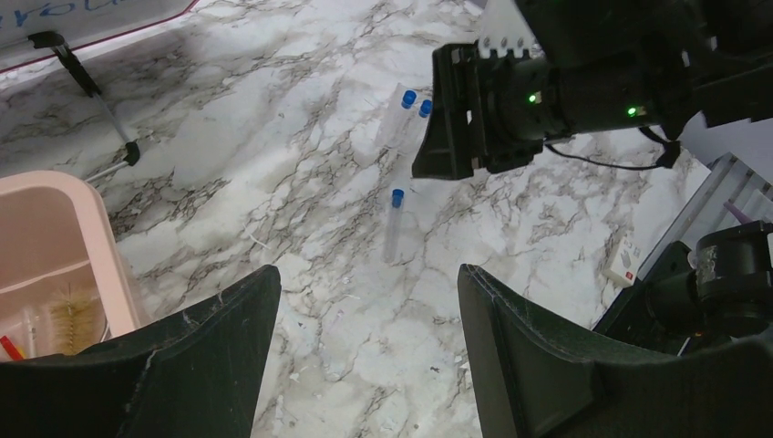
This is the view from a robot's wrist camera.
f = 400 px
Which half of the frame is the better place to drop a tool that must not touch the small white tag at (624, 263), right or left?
Left.
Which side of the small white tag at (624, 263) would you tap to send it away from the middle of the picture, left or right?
Left.
